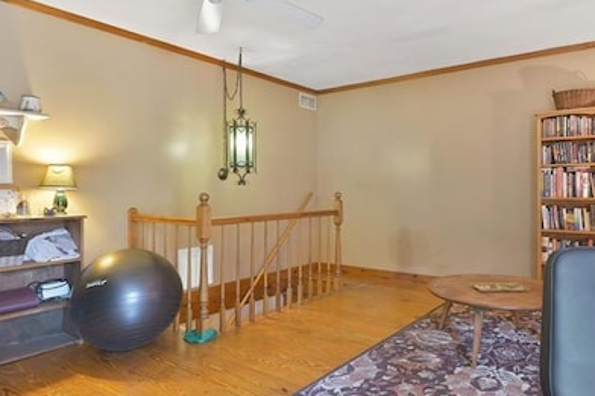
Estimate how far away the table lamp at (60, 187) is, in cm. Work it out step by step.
Opposite edges: (58, 163), (58, 213)
Actual span ≈ 39.1 cm
Span in the image = 213 - 163 = 50 px
Focal length ≈ 410 px
Distance = focal length * actual span / span in the image = 410 * 39.1 / 50 = 320.6 cm
